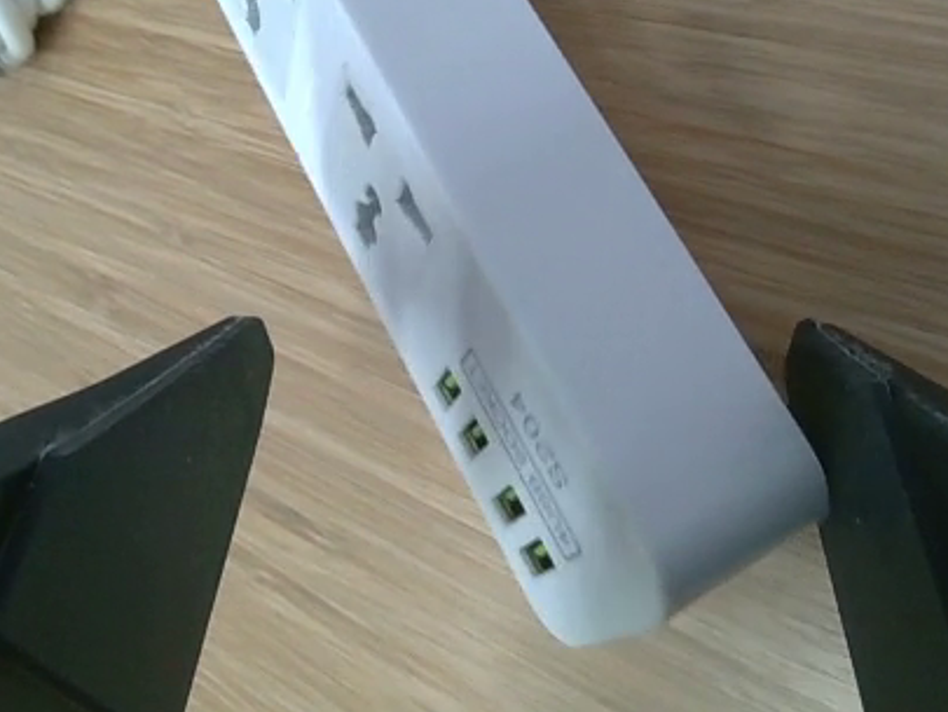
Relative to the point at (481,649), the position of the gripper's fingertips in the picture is higher.
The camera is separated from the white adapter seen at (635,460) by 11.4 centimetres.
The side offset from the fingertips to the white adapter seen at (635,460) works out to 1.5 centimetres to the right.
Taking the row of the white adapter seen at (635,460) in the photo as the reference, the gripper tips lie above it.
